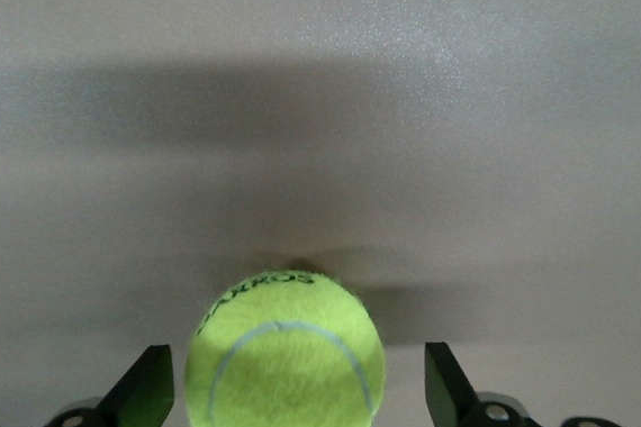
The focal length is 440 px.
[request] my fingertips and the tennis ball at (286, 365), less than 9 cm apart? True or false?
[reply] True.
